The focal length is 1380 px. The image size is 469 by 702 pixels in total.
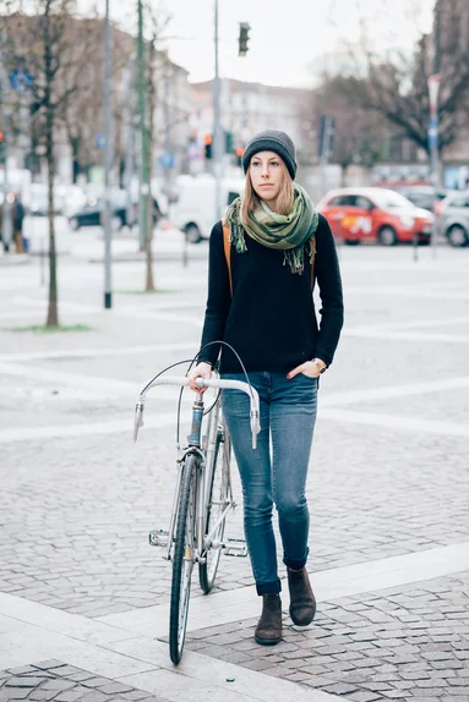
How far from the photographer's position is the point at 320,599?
544 centimetres

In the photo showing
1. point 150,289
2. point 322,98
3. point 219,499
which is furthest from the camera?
point 322,98

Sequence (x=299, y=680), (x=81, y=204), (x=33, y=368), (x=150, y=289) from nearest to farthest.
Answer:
(x=299, y=680) → (x=33, y=368) → (x=150, y=289) → (x=81, y=204)

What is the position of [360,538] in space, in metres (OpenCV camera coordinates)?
(0.59, 0.88, 6.48)

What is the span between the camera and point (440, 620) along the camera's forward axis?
5.12 m

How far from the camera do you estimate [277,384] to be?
4.91 m

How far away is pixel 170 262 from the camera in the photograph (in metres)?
32.6

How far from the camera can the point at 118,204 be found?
52.0m

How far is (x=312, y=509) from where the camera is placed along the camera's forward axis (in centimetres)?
717

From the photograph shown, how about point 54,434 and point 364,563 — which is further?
point 54,434

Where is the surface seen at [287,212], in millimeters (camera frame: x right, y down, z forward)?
(185, -489, 4845)

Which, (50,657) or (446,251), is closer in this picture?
(50,657)

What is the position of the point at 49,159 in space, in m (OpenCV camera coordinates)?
(-2.24, -2.32, 16.68)

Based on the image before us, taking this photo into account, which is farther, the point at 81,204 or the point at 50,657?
the point at 81,204

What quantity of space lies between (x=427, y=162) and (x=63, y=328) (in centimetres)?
6260

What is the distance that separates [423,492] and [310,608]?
2530mm

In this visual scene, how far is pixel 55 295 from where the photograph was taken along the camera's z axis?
17.0 meters

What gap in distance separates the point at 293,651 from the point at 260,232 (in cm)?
146

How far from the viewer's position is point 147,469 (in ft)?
26.8

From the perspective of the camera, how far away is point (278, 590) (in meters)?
4.99

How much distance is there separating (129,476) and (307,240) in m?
3.38

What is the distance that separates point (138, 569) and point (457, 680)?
6.16 feet

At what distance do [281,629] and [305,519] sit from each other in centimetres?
41
